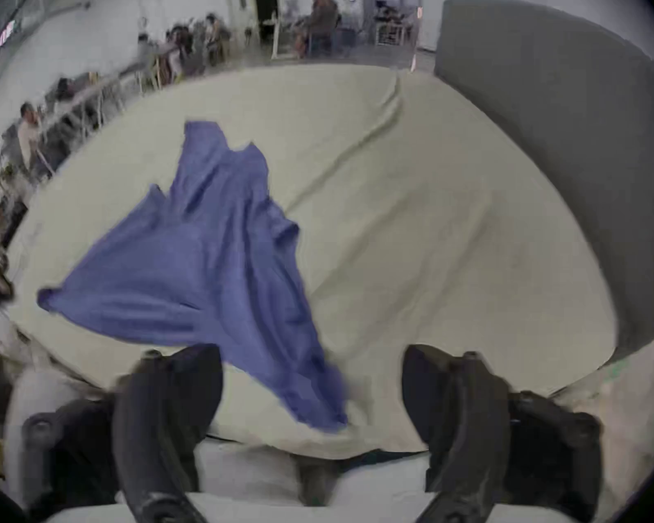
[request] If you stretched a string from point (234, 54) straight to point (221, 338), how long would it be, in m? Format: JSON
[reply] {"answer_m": 6.308}
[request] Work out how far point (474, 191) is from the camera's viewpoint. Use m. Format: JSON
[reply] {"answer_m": 0.397}
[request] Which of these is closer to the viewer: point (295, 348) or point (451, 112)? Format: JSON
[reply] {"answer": "point (295, 348)"}
